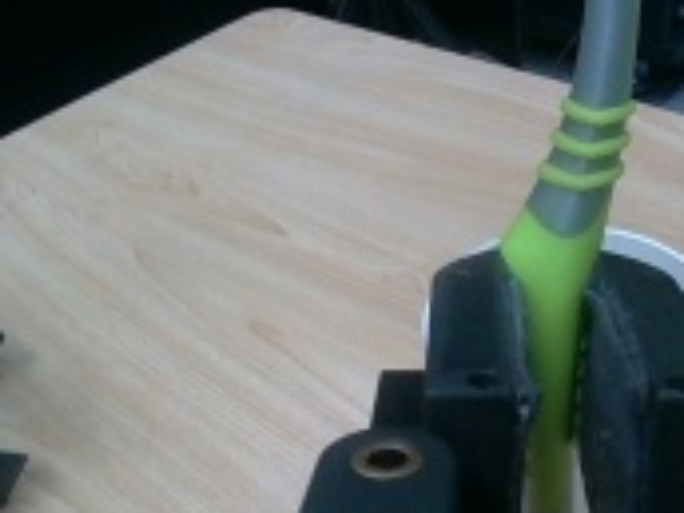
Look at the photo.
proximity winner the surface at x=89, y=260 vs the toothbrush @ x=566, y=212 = toothbrush @ x=566, y=212
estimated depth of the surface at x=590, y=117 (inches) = 3.5
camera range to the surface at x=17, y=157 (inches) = 21.8
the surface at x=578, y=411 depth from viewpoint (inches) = 3.9
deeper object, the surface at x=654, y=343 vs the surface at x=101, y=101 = surface at x=101, y=101
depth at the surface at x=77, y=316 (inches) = 16.5
